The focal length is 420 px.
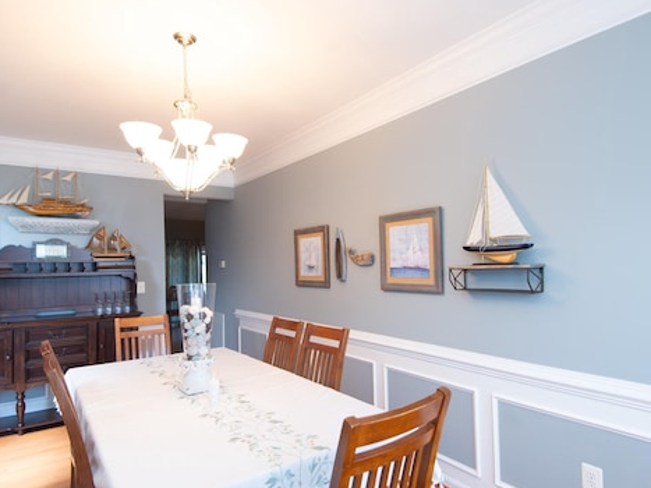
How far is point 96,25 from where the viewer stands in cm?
200

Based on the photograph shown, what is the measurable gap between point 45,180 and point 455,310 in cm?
376

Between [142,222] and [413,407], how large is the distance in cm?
398

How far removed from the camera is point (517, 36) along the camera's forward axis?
2.06 meters

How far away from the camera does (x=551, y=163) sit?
6.34 ft

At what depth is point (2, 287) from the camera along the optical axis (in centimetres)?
361

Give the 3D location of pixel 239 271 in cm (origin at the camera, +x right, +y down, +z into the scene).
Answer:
(-99, 32, 479)

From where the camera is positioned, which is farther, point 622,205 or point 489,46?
point 489,46

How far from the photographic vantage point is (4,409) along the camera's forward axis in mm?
3620

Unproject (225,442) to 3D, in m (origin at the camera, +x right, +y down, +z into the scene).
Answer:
(-0.32, 0.64, 1.31)

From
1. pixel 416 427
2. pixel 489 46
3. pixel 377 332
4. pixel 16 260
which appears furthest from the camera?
pixel 16 260

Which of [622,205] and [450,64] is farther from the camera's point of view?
[450,64]

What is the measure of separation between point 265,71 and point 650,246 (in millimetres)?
2121

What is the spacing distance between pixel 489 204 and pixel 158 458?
1783mm

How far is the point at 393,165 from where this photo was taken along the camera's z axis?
2762mm

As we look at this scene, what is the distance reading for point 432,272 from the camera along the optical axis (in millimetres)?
2450

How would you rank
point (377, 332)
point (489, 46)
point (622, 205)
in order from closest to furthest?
point (622, 205)
point (489, 46)
point (377, 332)

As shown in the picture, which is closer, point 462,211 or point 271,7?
point 271,7

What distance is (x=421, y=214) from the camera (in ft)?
8.25

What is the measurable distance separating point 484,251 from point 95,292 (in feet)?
11.7

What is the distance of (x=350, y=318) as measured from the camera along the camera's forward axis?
3.13 metres

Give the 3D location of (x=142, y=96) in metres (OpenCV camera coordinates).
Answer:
(-1.21, -0.97, 2.81)

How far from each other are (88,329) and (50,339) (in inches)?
10.8
